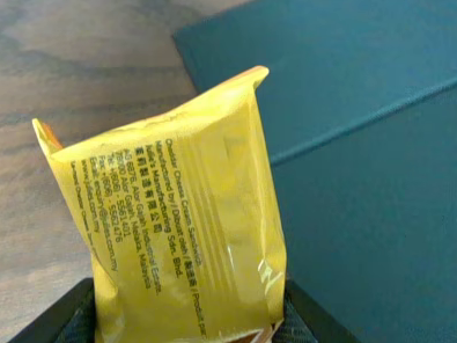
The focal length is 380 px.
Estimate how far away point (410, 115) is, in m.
0.181
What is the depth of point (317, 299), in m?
0.169
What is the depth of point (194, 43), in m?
0.183
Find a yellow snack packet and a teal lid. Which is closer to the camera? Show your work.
Yellow snack packet: pixel (177, 234), depth ≈ 8.0 cm
Teal lid: pixel (414, 130), depth ≈ 18.0 cm
Depths: 8.0 < 18.0
Answer: yellow snack packet
